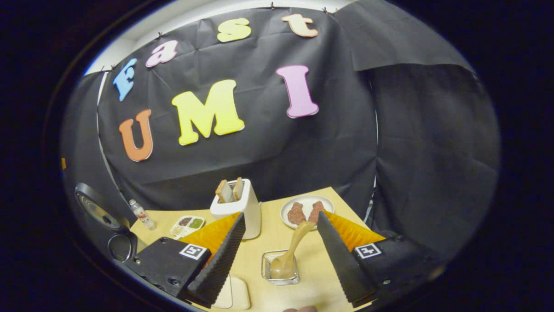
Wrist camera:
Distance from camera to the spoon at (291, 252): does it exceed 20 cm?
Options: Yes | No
Yes
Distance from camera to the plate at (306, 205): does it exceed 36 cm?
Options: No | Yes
Yes
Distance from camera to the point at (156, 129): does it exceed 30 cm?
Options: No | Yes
Yes
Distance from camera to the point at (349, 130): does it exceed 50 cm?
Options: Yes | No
Yes
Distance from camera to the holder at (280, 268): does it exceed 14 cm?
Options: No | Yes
Yes
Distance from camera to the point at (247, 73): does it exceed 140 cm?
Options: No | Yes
No
